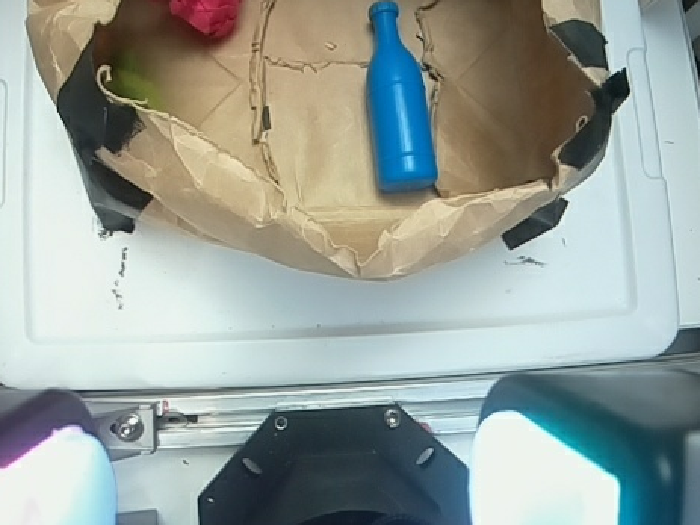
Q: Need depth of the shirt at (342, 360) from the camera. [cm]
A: I don't see any shirt in this image.
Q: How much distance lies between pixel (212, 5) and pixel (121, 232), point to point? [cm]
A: Approx. 13.9 centimetres.
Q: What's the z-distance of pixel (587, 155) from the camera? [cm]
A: Approx. 18.5 centimetres.
